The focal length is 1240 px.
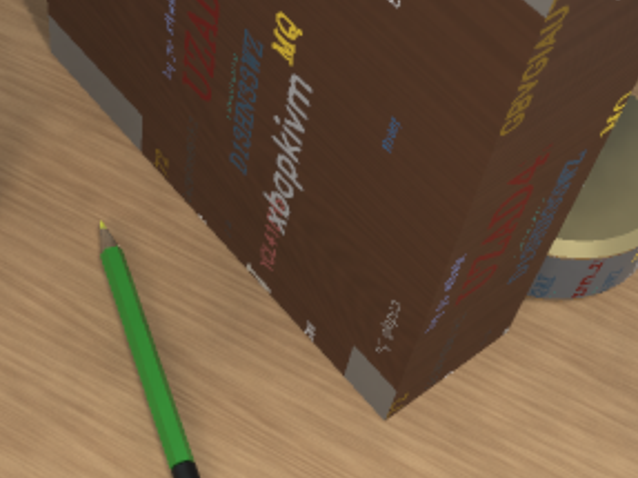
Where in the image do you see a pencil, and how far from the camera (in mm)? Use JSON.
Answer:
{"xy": [150, 370], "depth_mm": 399}

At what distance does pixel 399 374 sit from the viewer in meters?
0.383

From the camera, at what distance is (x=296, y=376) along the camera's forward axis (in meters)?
0.414

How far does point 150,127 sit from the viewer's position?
0.437 m

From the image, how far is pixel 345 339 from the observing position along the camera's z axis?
15.74 inches

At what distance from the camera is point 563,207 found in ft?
1.201

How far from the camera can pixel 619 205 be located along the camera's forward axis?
1.396ft

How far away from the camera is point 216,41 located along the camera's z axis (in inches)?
14.40

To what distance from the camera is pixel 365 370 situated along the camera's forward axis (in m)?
0.400
